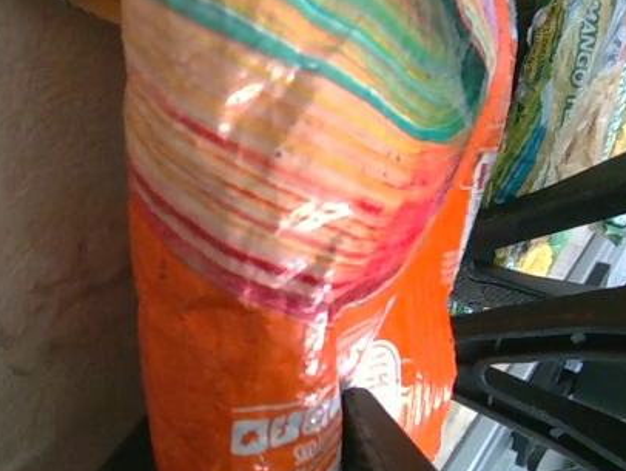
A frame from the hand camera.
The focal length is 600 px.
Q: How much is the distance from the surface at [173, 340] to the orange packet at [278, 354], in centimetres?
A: 1.2 cm
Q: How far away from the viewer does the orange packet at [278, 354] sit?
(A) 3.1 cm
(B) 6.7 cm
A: B
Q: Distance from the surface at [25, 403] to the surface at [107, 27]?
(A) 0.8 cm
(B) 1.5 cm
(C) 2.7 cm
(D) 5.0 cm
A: D
